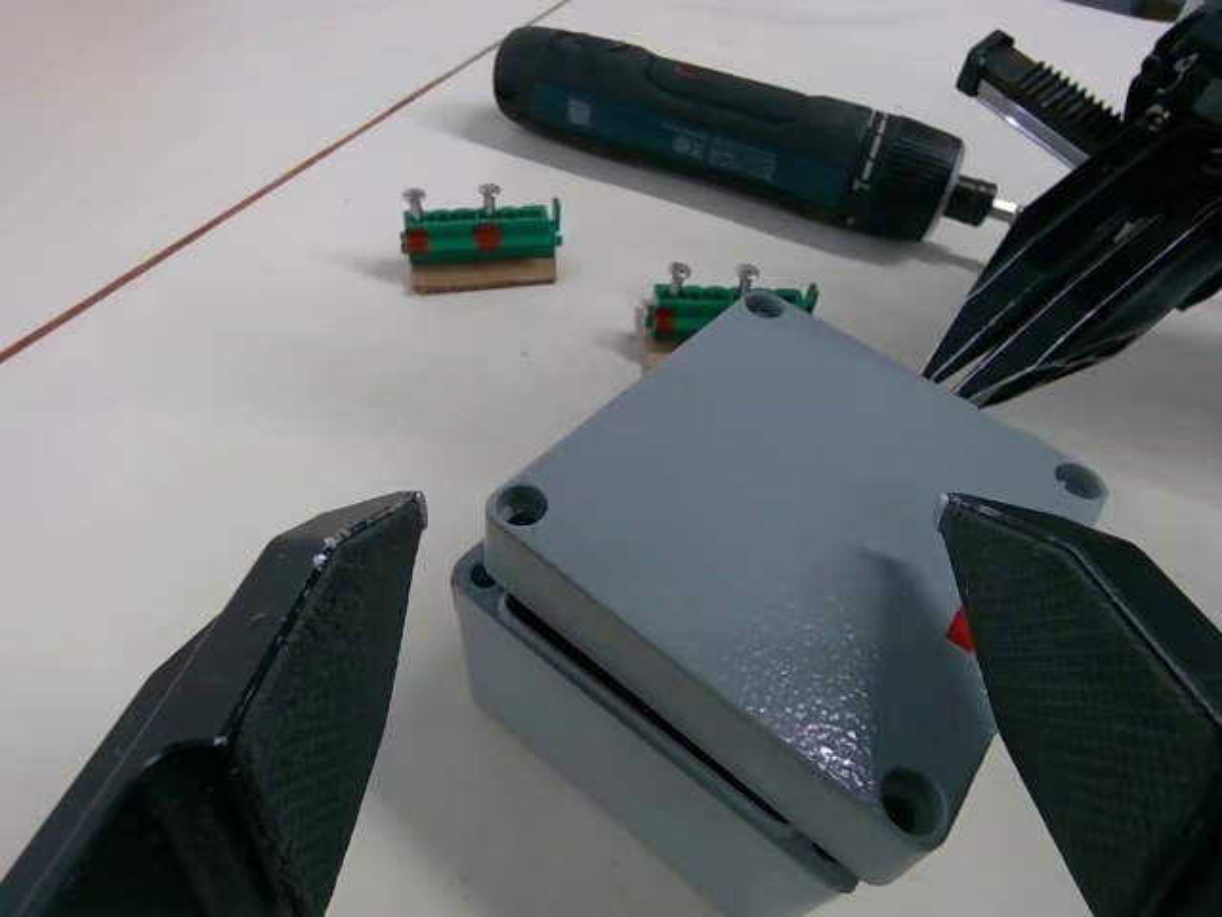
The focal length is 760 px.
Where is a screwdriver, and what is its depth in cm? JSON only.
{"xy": [737, 134], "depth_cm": 26.0}
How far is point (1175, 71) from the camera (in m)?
0.152
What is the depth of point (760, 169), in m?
0.264
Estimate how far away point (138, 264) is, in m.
0.229
